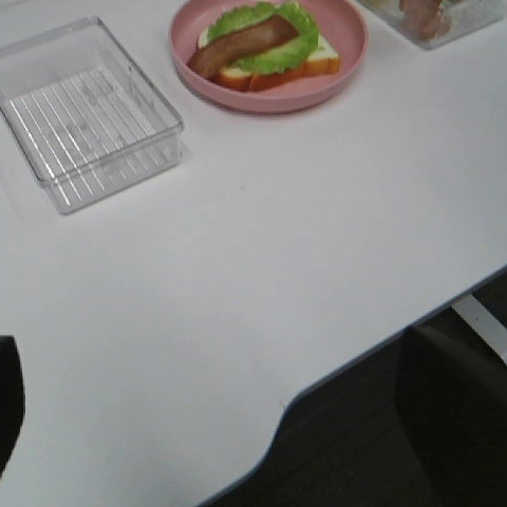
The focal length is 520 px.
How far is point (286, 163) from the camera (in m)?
0.481
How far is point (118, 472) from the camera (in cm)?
32.6
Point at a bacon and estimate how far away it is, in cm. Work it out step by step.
Location: (264, 36)
Edge pixels: (191, 69), (288, 22)
Size in the image = √((288 - 191)² + (69 - 22)²) = 108 px
Physical size ≈ 11.5 cm
Depth = focal length · physical size / size in the image = 520 · 11.5 / 108 = 55.4 cm
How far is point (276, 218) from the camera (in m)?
0.443
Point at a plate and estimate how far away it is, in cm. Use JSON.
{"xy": [341, 23], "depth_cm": 57.6}
